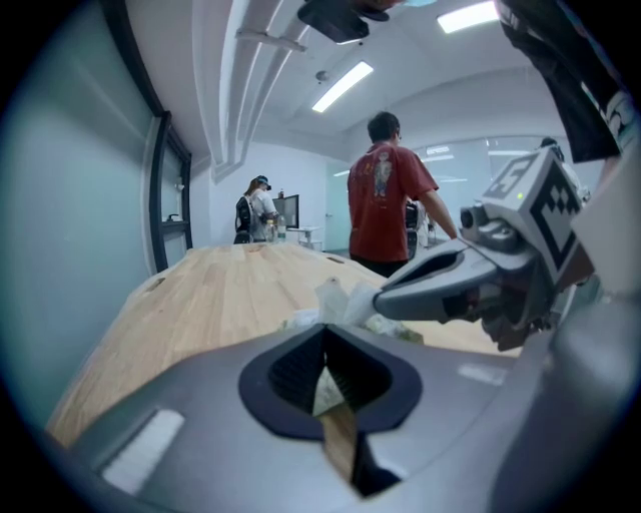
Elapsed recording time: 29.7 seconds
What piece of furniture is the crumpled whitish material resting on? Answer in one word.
Table
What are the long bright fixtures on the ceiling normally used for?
They are used to light the room.
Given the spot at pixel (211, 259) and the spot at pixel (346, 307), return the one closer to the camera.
It looks like the spot at pixel (346, 307) is nearer.
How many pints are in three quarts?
Six pints
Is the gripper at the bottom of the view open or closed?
The gripper looks open, with a gap between its jaws.
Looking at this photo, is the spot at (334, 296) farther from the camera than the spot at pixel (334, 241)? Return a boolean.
false
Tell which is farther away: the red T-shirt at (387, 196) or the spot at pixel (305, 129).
The spot at pixel (305, 129) is further.
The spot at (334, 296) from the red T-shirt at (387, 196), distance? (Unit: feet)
Just about 2.4 feet.
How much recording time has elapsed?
The elapsed recording time is 29.7 seconds.
